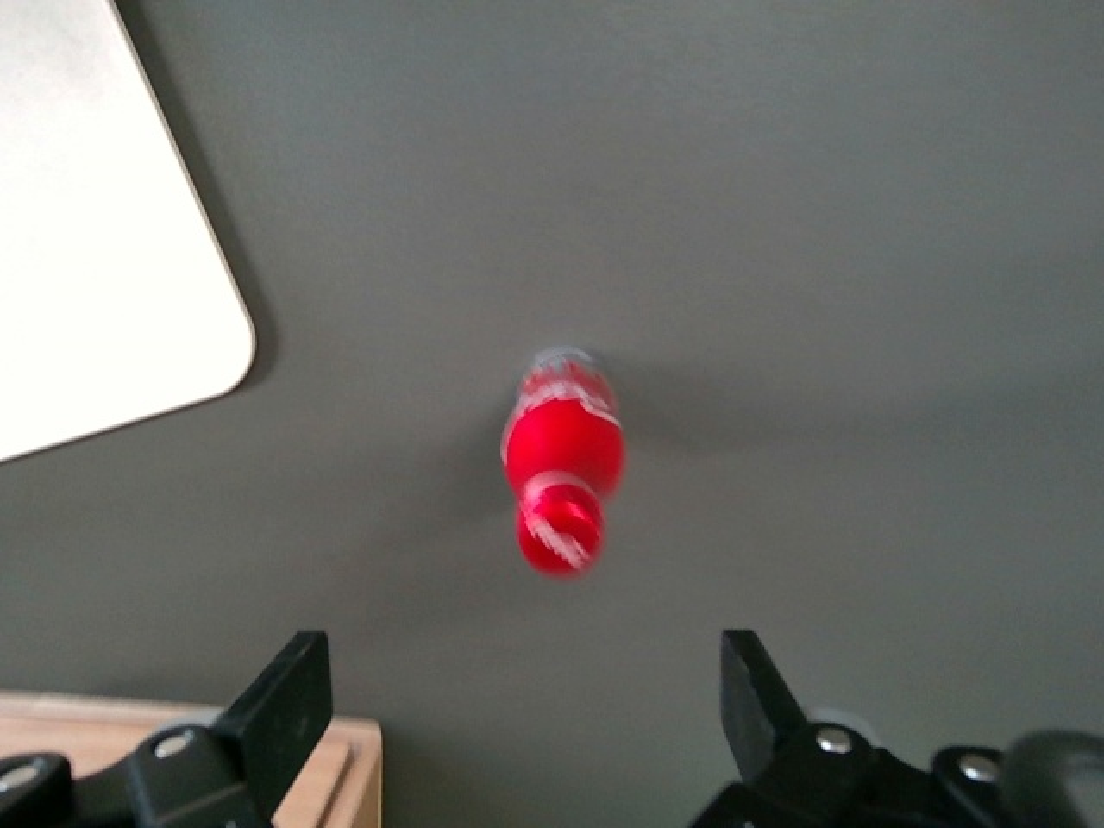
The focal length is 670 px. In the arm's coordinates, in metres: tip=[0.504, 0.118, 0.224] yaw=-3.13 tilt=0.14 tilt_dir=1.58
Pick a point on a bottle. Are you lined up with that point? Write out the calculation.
Bottle: pixel (561, 439)
Going straight down, the gripper lands at: (529, 533)
Error right in the image ~ 0.010 m
Error up in the image ~ 0.017 m
Image right, in the arm's axes = (cos(yaw), sin(yaw)) = (cos(-3.13), sin(-3.13)) = (-1.000, -0.012)
Image up, in the arm's axes = (-sin(yaw), cos(yaw)) = (0.012, -1.000)
Move = error right * image right + error up * image up = 0.010 * (-1.000, -0.012) + 0.017 * (0.012, -1.000) = (-0.010, -0.017) m
New position = tip + move = (0.504, 0.118) + (-0.010, -0.017) = (0.494, 0.101) m
Distance to move = sqrt((-0.010)**2 + (-0.017)**2) = 0.01972 m
Lined up (within 0.02 m)? 0.01972 < 0.02, so yes
